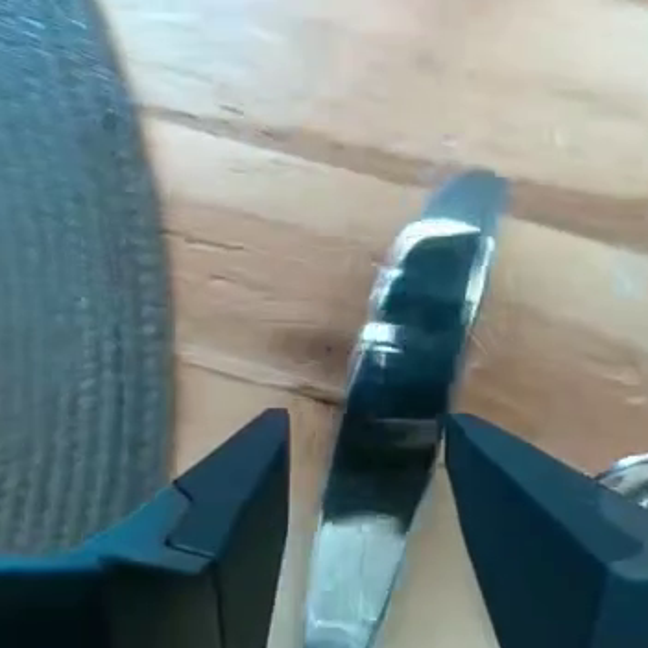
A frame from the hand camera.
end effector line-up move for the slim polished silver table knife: right by 10 mm; up by 26 mm
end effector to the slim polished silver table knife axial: 11 mm
